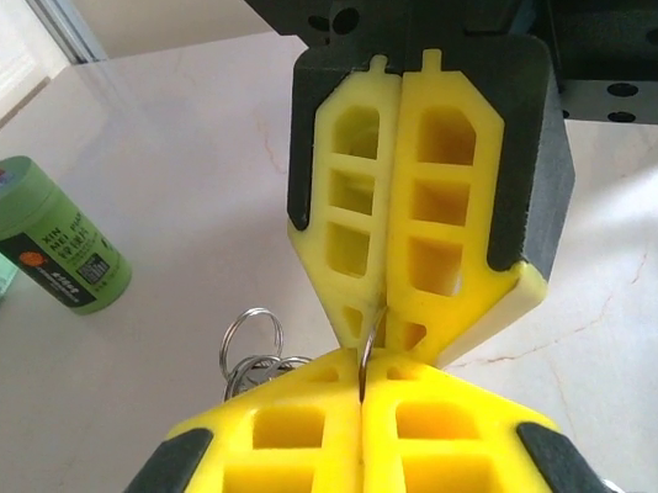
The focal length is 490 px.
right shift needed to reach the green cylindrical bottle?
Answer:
Nope.
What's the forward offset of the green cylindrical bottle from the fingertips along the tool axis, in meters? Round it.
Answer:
0.18m.
